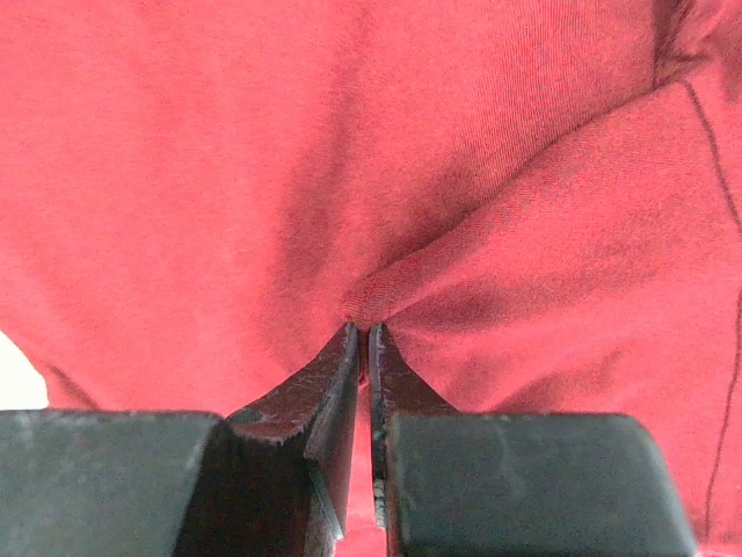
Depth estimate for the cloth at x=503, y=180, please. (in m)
around 0.136 m
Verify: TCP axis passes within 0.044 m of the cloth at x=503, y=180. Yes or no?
no
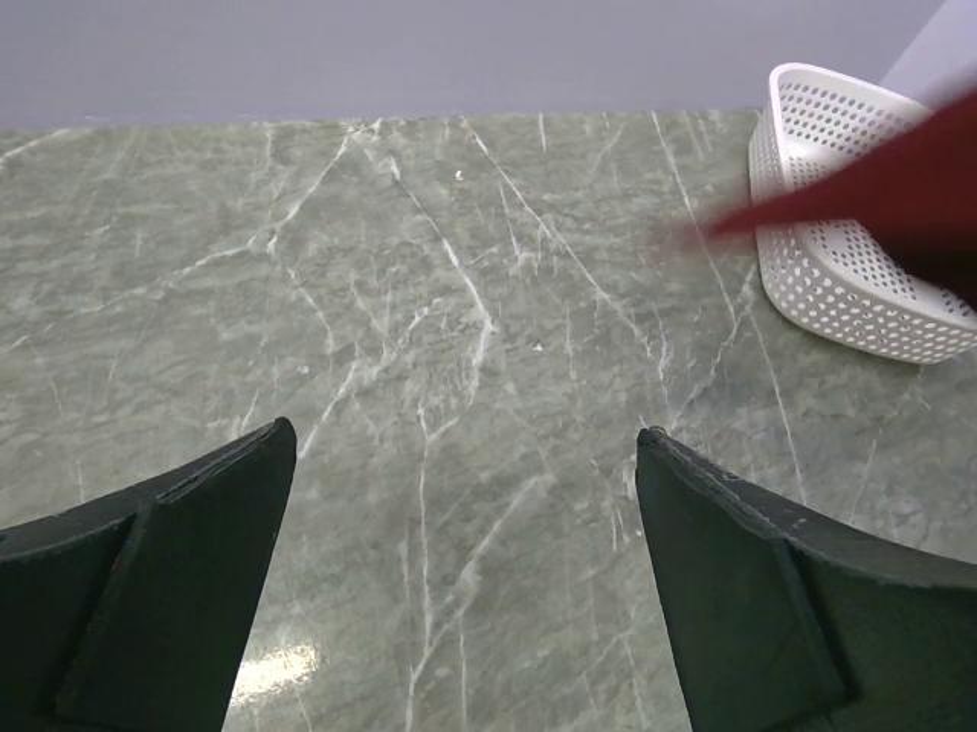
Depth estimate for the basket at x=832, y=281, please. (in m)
around 0.477 m
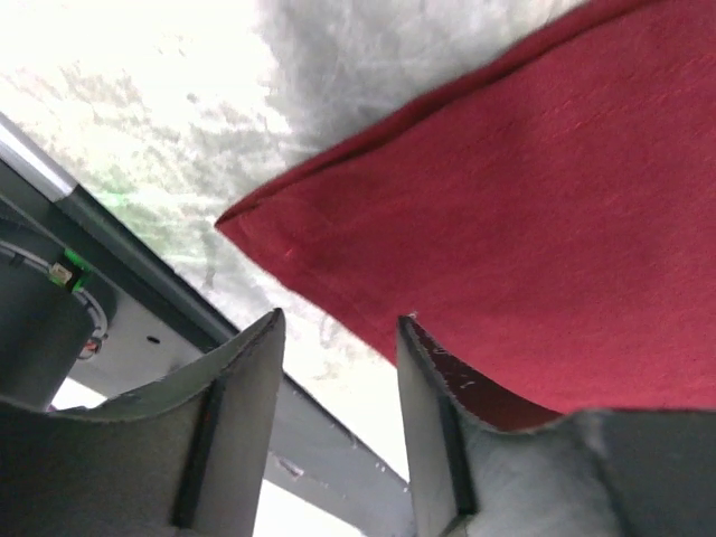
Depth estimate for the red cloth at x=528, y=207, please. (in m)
around 0.121 m
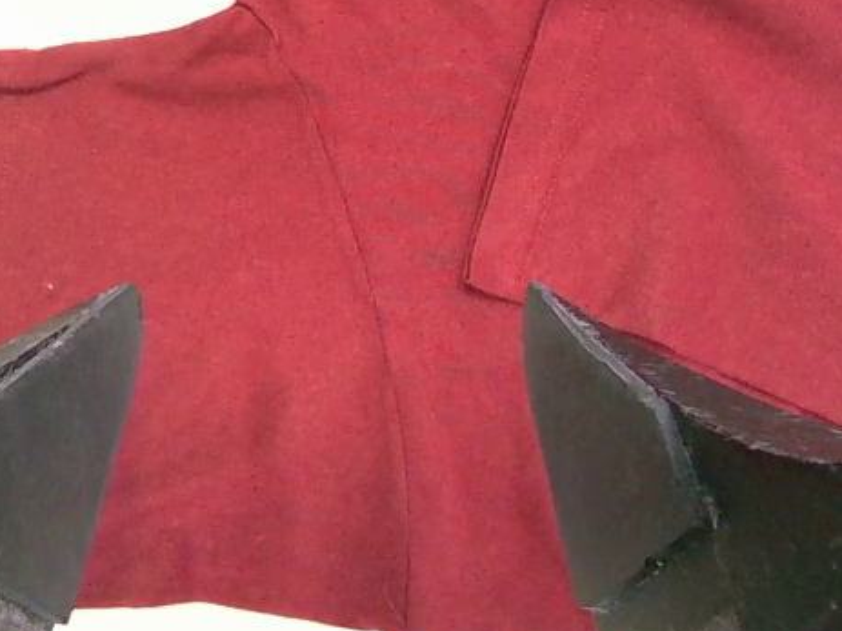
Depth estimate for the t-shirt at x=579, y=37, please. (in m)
around 0.254 m
